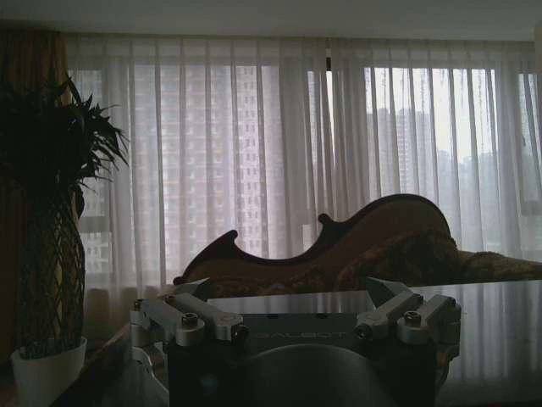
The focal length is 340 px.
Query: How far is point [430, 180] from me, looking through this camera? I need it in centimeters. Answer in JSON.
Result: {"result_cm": 270.1}
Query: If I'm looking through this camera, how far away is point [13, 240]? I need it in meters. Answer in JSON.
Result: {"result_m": 2.177}
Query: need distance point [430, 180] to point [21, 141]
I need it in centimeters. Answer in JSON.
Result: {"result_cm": 274.0}
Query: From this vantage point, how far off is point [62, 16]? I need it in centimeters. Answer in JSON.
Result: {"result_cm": 208.5}
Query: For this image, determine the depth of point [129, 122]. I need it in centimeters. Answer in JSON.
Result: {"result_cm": 245.7}
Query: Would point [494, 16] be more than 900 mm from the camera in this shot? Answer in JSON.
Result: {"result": true}
